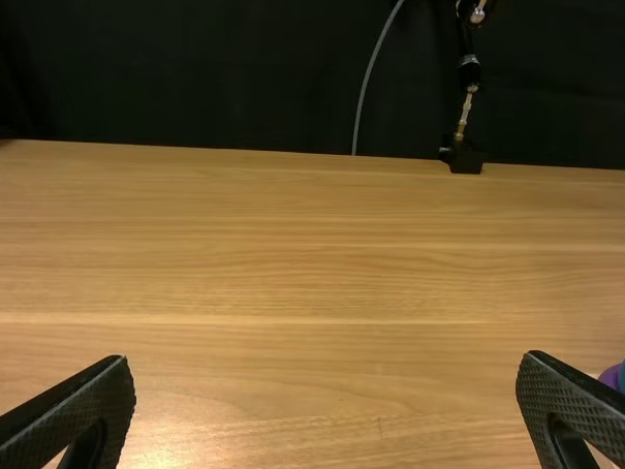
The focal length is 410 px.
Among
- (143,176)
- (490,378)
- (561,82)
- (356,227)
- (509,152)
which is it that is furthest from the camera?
(509,152)

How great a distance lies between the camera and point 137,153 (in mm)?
561

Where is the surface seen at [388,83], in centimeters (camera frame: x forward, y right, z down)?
(65.3, 12.5, -24.7)

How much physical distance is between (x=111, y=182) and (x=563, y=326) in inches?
19.45

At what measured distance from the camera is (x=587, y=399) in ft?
0.208

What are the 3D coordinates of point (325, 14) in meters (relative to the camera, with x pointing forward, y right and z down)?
(0.598, 0.020, -0.328)

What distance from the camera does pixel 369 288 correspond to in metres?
0.352

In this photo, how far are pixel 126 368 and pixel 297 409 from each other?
0.621 feet

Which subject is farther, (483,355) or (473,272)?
(473,272)

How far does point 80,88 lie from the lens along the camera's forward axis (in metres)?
0.638

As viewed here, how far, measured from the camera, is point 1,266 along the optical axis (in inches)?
13.42

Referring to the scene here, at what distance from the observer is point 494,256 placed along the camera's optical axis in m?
0.408

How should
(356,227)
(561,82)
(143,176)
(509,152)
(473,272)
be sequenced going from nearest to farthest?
(473,272) < (356,227) < (143,176) < (561,82) < (509,152)

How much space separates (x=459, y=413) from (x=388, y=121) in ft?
1.745

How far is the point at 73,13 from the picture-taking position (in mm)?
583

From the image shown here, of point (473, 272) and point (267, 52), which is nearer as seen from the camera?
point (473, 272)

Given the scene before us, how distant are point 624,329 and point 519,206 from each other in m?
0.215

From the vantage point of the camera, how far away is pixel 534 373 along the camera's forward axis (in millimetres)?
74

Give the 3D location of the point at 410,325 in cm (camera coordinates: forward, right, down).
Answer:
(31.7, 7.7, 7.2)

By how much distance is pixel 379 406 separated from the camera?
25.4cm

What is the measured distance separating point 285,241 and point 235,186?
5.25 inches

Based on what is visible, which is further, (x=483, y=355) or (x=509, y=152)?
(x=509, y=152)

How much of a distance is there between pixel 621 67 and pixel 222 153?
672 millimetres
